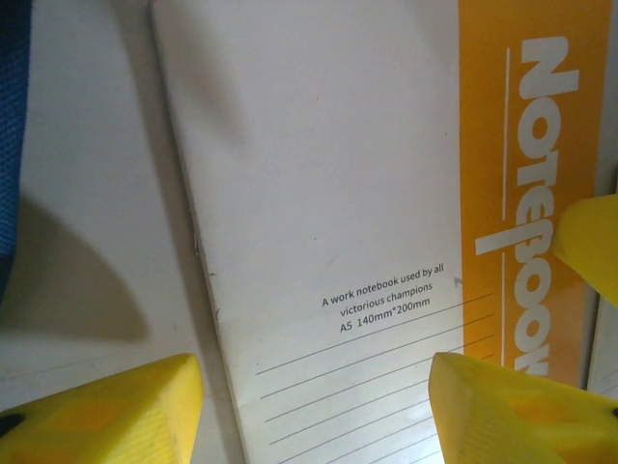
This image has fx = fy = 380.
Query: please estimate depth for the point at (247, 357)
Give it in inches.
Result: ~4.0 in
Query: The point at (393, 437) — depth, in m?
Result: ~0.128 m
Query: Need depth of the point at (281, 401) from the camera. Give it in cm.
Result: ~11.0 cm
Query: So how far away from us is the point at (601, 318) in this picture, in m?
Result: ~0.154 m
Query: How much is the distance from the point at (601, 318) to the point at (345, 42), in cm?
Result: ~15.1 cm
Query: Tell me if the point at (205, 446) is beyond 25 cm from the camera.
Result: No
